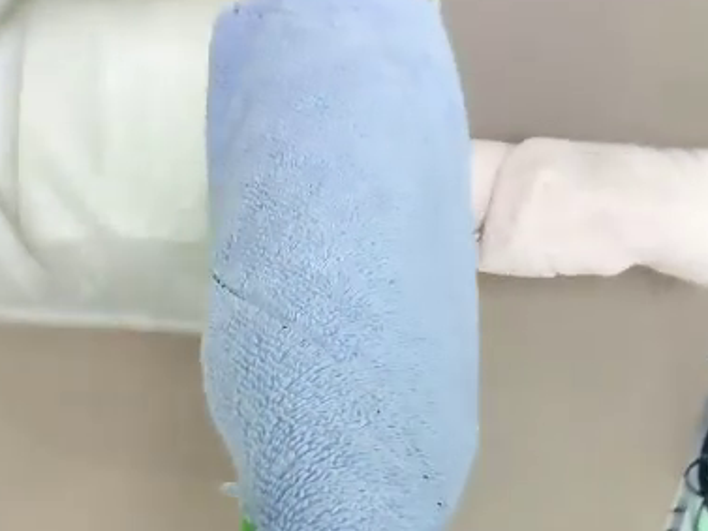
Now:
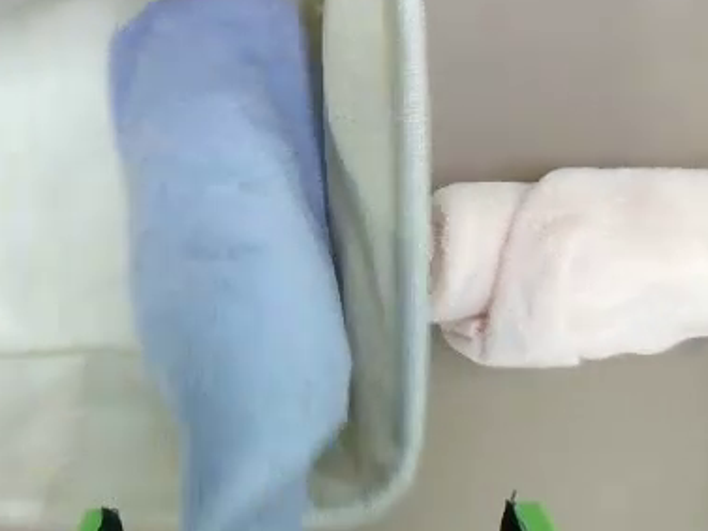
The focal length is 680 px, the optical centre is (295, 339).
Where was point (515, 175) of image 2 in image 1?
[509, 139]
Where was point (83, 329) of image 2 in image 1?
[183, 223]
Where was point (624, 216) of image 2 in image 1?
[580, 162]
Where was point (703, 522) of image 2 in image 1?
[662, 450]
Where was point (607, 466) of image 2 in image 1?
[577, 382]
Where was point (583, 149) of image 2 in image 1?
[561, 125]
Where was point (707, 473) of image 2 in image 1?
[664, 404]
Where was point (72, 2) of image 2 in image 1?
out of view
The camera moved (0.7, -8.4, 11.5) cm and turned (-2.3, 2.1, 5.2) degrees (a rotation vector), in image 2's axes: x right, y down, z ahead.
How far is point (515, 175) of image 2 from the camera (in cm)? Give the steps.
In image 1: (509, 139)
Lens distortion: too large to triangulate
Depth ≈ 32.1 cm
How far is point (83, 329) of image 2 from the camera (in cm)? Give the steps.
In image 1: (183, 223)
Lens distortion: too large to triangulate
Depth ≈ 33.6 cm
